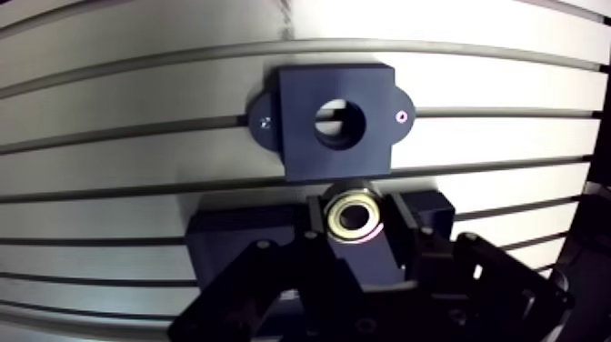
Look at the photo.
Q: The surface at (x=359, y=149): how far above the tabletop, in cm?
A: Its height is 2.5cm.
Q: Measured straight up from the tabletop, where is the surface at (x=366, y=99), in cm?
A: Its height is 2.4cm.
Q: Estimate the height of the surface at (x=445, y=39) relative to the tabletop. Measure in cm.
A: Its height is 0.0cm.
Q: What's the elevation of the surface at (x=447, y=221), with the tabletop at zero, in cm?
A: It's 2.6cm up.
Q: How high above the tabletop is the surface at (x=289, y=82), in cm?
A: Its height is 2.4cm.
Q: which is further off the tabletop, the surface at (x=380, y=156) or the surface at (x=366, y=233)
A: The surface at (x=366, y=233) is higher.
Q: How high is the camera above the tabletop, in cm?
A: The camera is at 23.8cm.
